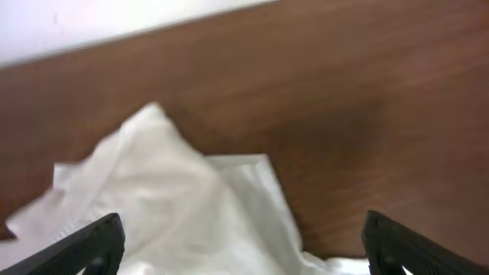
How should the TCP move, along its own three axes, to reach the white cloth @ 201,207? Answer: 29 millimetres left, then 43 millimetres down, then 59 millimetres forward
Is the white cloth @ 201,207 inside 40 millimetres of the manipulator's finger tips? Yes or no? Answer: No
